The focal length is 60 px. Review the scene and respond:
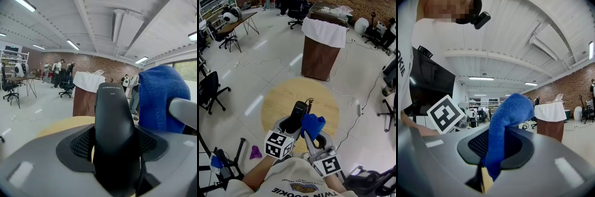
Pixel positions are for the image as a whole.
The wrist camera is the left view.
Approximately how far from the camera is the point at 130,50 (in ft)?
7.899

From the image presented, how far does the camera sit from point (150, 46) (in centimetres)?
157.8

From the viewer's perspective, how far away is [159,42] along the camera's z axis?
1.139 m

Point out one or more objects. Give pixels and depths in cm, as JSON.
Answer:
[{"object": "handset", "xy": [114, 132], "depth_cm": 9.0}]

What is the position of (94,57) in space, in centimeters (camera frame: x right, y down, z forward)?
(-37.0, -262.2, 380.2)

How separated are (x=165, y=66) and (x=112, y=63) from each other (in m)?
4.380

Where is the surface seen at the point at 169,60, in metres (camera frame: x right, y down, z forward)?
(3.004, -1.654, 1.462)

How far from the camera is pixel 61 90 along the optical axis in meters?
3.216

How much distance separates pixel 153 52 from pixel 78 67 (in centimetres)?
439.1

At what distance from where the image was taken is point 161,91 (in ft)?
0.178

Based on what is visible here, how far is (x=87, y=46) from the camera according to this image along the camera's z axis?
10.607ft

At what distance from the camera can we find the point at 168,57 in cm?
138.2

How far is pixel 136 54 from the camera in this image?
8.998 feet

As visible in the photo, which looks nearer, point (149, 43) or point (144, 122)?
point (144, 122)

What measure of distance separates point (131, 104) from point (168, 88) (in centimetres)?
244.4

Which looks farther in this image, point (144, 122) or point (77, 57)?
point (77, 57)

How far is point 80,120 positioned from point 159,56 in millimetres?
3925

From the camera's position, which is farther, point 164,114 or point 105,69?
point 105,69
